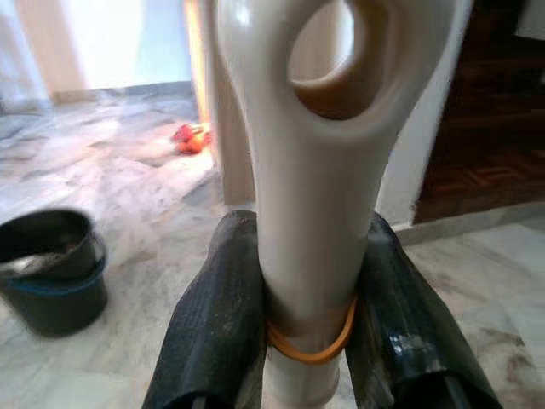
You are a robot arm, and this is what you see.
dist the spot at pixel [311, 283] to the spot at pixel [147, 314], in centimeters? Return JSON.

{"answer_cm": 108.2}

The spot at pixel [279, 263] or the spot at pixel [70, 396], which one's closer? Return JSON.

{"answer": "spot at pixel [279, 263]"}

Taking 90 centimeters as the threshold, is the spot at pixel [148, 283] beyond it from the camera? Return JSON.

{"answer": true}

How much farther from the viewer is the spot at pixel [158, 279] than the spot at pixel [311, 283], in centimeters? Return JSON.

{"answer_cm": 108.2}

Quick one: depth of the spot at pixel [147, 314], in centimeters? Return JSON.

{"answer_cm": 102.2}

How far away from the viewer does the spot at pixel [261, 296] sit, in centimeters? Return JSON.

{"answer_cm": 6.3}

